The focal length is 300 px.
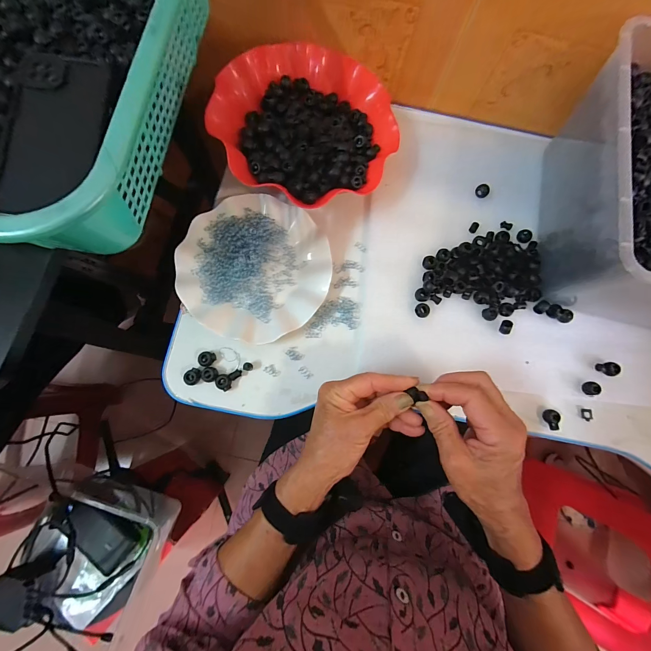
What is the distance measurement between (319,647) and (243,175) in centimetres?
43.6

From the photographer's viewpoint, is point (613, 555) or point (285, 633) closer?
point (285, 633)

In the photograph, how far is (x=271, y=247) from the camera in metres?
0.387

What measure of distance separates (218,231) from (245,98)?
188mm

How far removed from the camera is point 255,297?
1.230 feet

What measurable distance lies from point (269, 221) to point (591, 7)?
1.384 feet

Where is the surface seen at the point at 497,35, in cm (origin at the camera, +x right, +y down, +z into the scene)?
(20.8, -35.0, 36.4)

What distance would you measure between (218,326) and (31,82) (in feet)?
0.916

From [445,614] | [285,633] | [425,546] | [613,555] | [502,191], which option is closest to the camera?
[285,633]

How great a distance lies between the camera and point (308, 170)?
1.137ft

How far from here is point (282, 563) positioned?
29.2 cm

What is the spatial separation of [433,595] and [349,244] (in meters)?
0.391

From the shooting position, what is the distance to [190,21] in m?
0.295

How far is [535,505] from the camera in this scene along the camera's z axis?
850 mm

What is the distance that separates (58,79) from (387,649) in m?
0.564

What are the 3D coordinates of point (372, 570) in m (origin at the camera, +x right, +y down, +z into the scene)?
(0.047, 0.243, 0.298)

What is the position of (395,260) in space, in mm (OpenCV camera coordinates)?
(92, -85, 394)

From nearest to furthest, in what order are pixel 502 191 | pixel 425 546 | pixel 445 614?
pixel 445 614 < pixel 425 546 < pixel 502 191

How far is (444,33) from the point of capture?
0.373 metres

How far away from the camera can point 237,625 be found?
0.277 meters

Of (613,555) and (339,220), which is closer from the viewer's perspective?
(339,220)

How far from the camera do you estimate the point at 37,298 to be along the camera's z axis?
0.272 meters

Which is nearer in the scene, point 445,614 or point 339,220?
point 445,614
